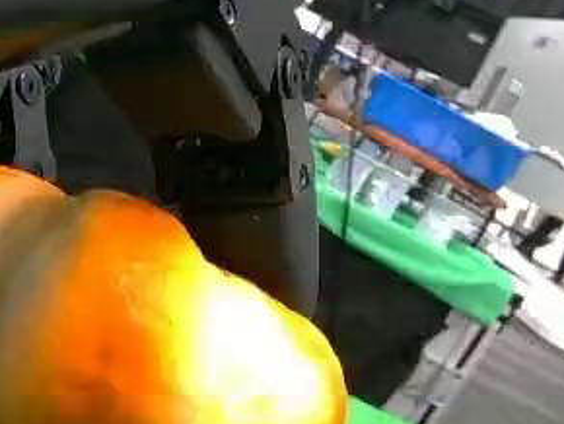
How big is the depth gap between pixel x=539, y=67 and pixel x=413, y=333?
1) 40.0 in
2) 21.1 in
2
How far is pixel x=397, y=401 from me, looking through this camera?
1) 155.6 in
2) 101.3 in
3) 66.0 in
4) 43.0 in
4
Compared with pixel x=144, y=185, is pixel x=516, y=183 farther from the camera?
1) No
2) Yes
2
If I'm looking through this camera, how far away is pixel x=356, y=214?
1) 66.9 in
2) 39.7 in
2
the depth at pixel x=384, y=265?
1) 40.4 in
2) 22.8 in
1
